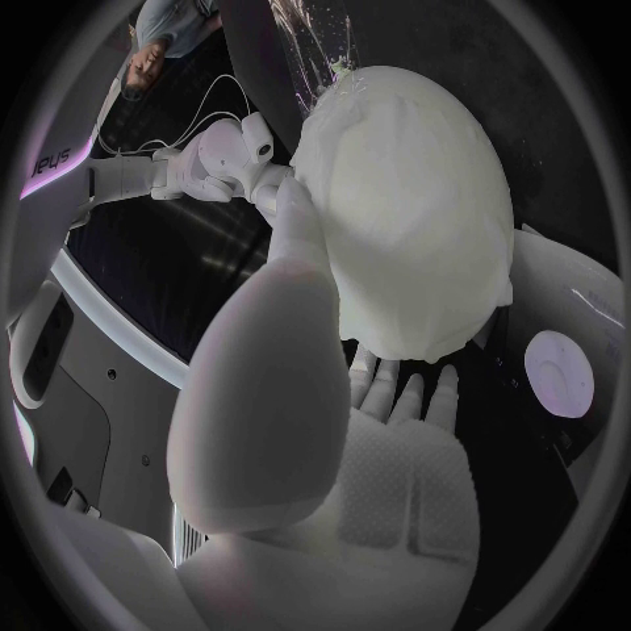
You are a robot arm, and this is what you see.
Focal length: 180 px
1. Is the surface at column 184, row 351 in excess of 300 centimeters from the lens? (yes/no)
no
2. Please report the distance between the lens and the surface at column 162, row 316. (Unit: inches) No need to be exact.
The camera is 46 inches from the surface at column 162, row 316.
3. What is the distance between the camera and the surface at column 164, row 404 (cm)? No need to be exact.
About 115 centimeters from the camera.
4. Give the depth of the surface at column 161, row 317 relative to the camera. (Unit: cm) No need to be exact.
Roughly 116 centimeters from the viewpoint.
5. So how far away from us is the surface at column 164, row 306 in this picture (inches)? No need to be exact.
I'd estimate 44 inches.
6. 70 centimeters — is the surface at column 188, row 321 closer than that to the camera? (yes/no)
no
